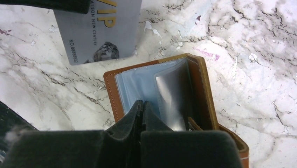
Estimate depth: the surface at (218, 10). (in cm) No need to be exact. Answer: 13 cm
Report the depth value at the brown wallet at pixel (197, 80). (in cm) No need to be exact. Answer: 12 cm
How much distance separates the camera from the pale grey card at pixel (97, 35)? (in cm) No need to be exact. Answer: 11 cm
